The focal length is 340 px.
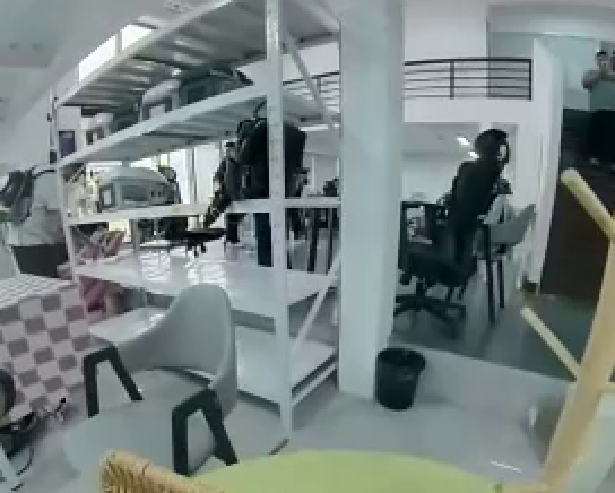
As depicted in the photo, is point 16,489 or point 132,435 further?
point 16,489

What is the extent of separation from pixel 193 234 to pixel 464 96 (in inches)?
217.28

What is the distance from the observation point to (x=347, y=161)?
5.297 feet

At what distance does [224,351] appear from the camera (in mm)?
838

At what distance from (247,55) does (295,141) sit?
93.4 cm

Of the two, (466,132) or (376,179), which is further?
(466,132)

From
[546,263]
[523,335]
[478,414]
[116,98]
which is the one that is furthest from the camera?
[546,263]

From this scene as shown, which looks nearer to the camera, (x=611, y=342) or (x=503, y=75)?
(x=611, y=342)

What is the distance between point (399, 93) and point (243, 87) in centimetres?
72.7

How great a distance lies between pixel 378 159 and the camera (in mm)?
1546

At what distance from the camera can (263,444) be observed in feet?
4.381

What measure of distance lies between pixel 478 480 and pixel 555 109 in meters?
3.251

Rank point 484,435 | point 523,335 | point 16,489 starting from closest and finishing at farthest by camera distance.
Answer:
point 16,489, point 484,435, point 523,335

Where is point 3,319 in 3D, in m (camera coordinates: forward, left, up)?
(1.021, 1.142, -0.196)

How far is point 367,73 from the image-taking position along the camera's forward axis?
152.1 centimetres

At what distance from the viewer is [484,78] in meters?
5.823

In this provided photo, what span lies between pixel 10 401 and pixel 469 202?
1.885 m

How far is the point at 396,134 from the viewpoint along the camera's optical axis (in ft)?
5.246

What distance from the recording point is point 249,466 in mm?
375

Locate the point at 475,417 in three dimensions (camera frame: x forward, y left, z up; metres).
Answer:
(1.481, -0.881, -0.832)

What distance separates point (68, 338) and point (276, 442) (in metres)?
1.029

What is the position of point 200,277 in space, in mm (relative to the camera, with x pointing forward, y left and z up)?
(1872, 598, -154)

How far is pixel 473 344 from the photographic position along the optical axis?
1703 mm
